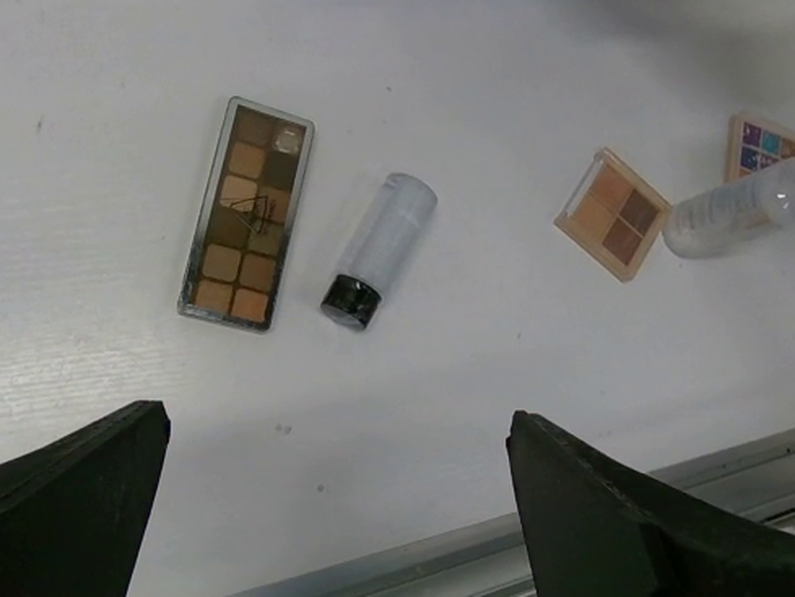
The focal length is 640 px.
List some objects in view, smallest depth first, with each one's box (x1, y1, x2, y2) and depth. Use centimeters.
- black object: [322, 275, 382, 329], 35.2 cm
- small square eyeshadow palette: [179, 98, 315, 332], 36.1 cm
- clear plastic bottle: [322, 172, 437, 329], 36.2 cm
- small square eyeshadow palette: [556, 150, 670, 281], 44.0 cm

